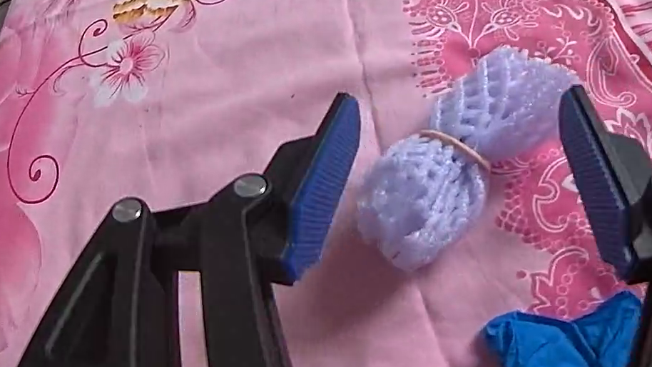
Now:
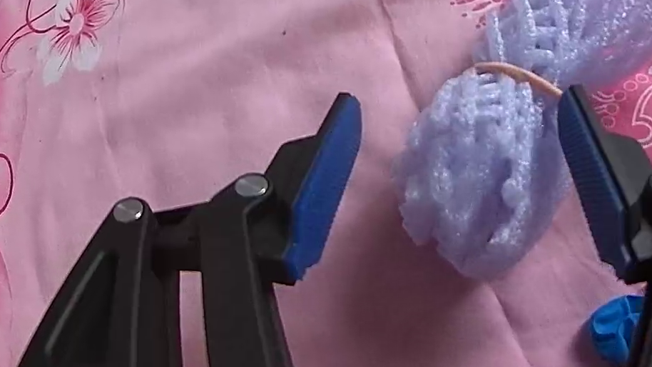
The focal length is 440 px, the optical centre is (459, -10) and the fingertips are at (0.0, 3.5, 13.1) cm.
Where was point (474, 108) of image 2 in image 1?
[405, 155]
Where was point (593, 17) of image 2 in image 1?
[512, 104]
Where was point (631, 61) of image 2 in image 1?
[535, 137]
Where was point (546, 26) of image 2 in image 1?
[473, 108]
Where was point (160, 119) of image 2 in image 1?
[193, 147]
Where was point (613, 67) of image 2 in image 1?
[519, 141]
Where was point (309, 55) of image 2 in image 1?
[308, 113]
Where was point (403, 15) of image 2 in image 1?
[380, 91]
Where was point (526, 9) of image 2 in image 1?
[460, 96]
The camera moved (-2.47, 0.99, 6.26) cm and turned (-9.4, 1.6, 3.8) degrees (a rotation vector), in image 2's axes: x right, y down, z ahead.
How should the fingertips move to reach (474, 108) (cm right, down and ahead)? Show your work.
Same point in image 1: (405, 155)
Lens distortion: small
With the camera's turn undone = (405, 155) rotated by (9.4, -1.6, -3.8) degrees = (404, 81)
Parallax in x = 404 - 474 = -70 px
Pixels from centre = 404 - 459 = -55 px
Depth = (focal length × move right - pixels from centre × move ahead) / parallax = (440 × (-2.47) - (-55) × 6.26) / (-70) = (-1086.8 - (-344.3)) / (-70) = -742.5 / (-70) = 10.6 cm
Right of the camera = (x - centre x) × depth / focal length = (474 - 459) × 10.6 / 440 = 0.4 cm
Down from the camera = (y - centre y) × depth / focal length = (108 - (-10)) × 10.6 / 440 = 2.8 cm
From the fingertips = (right, down, depth) - fingertips = (0.4, 2.8, 10.6) - (0.0, 3.5, 13.1) = (0.4, -0.7, -2.5) cm
If I closed now, would that point be between the fingertips? maybe
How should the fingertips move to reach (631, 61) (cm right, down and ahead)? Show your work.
Same point in image 1: (535, 137)
Lens distortion: small
With the camera's turn undone = (535, 137) rotated by (9.4, -1.6, -3.8) degrees = (527, 55)
Parallax in x = 527 - 631 = -104 px
Pixels from centre = 527 - 459 = 68 px
Depth = (focal length × move right - pixels from centre × move ahead) / parallax = (440 × (-2.47) - 68 × 6.26) / (-104) = (-1086.8 - 425.68) / (-104) = -1512.48 / (-104) = 14.5 cm
Right of the camera ≈ 6.1 cm
Down from the camera ≈ 2.5 cm
From the fingertips = (right, down, depth) - fingertips = (6.1, 2.5, 14.5) - (0.0, 3.5, 13.1) = (6.1, -1.0, 1.4) cm
If I closed now, would that point be between the fingertips? no
